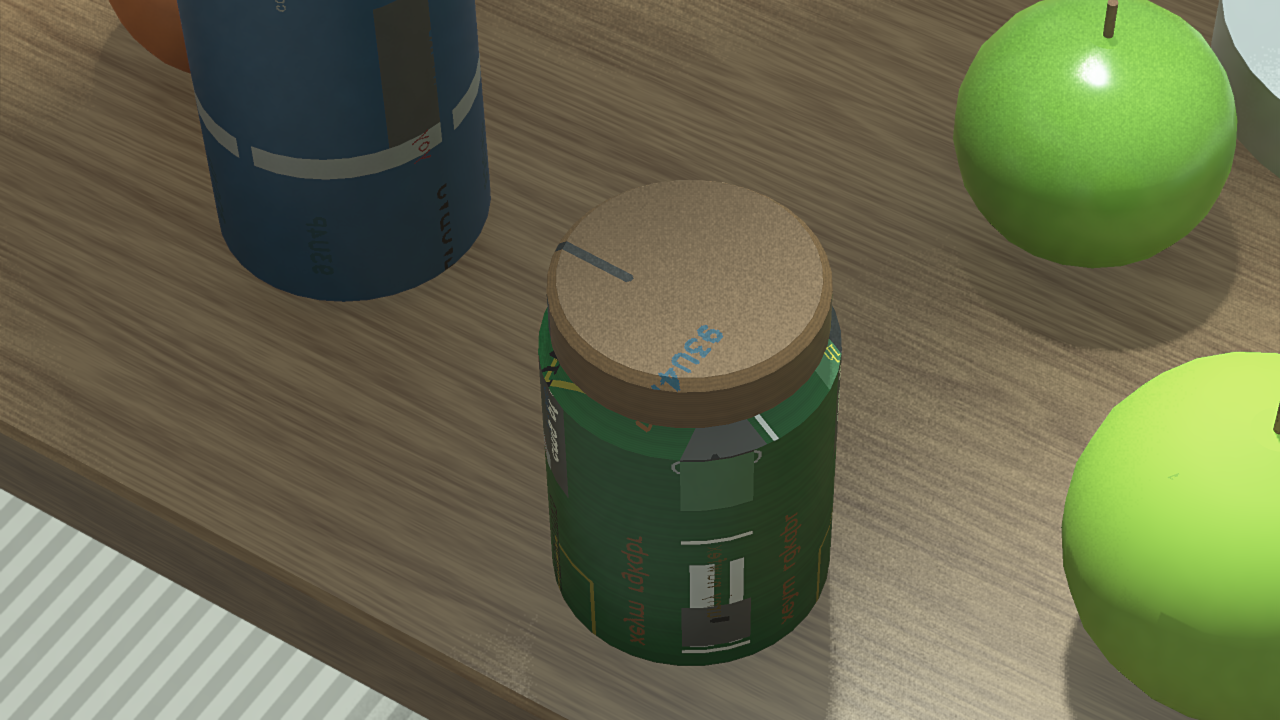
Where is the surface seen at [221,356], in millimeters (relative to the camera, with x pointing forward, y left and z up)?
(680, 101, 1)

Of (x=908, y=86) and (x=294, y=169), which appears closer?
(x=294, y=169)

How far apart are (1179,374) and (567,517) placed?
13.1cm

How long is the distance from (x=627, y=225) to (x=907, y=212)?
0.152m

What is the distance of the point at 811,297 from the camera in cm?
55.8

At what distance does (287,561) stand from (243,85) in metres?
0.108

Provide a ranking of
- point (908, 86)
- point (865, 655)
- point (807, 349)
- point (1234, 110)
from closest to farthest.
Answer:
1. point (807, 349)
2. point (865, 655)
3. point (1234, 110)
4. point (908, 86)

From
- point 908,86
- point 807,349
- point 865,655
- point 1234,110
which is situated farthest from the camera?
point 908,86

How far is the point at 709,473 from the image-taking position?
56.1 cm

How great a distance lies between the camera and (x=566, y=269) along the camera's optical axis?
0.564 m

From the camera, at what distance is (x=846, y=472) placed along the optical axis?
0.654 meters

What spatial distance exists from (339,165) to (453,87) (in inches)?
1.26

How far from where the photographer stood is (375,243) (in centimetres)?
66.9

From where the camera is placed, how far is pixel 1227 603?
55.8cm

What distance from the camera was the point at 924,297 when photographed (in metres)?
0.689

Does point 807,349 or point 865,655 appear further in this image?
point 865,655

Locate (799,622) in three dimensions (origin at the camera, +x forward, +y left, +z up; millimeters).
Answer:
(619, -35, -58)

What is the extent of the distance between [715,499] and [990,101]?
146mm

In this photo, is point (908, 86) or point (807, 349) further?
point (908, 86)

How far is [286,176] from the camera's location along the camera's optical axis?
2.140 feet

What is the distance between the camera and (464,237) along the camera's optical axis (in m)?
0.689

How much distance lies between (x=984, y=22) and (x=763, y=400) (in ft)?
0.759

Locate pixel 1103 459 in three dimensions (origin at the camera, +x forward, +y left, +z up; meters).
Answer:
(0.582, -0.096, -0.021)
